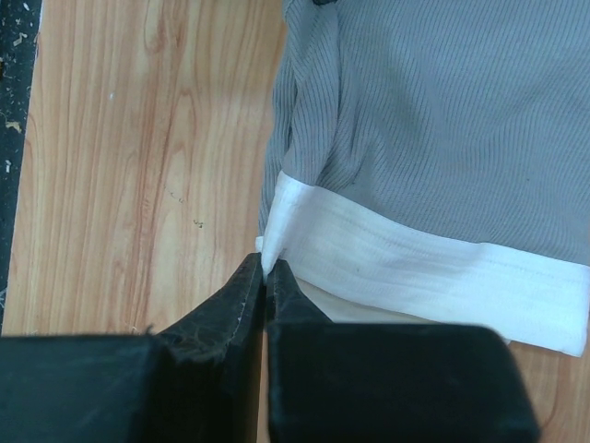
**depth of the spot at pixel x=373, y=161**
0.152 m

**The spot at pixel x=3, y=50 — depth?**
0.200 m

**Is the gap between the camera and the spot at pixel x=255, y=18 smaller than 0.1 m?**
No

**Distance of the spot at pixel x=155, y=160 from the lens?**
0.177 m

